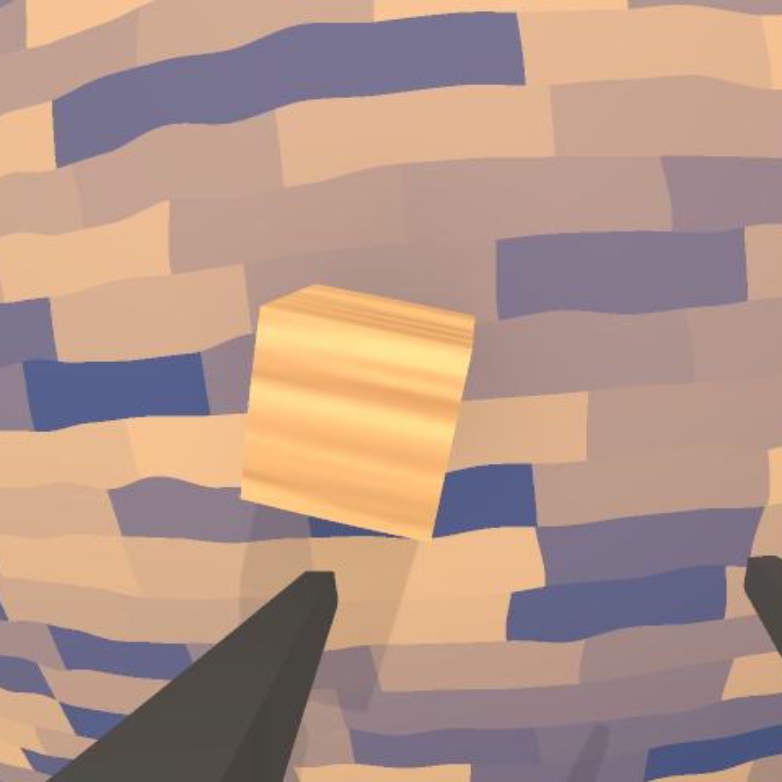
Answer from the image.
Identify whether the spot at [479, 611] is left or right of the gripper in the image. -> left
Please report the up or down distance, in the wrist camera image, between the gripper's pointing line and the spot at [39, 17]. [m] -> 0.131 m up
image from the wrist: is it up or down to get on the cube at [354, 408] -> up
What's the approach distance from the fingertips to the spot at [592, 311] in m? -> 0.035 m
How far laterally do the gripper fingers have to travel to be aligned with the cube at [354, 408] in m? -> 0.034 m to the left
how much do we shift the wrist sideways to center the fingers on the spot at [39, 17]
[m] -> 0.129 m to the left
